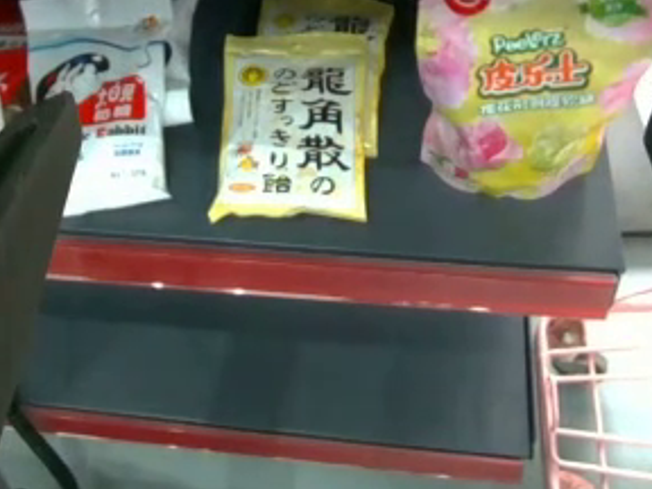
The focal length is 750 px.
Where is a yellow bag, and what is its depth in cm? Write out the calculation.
Location: (297, 75)
Edge pixels: (222, 125), (360, 128)
Apparent size = √((360 − 222)² + (128 − 125)²) = 138 px
Physical size ≈ 12.2 cm
Distance = focal length × physical size / apparent size = 750 × 12.2 / 138 = 66.3 cm
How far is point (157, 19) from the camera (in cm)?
70.4
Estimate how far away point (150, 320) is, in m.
1.01
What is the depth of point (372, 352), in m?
0.97
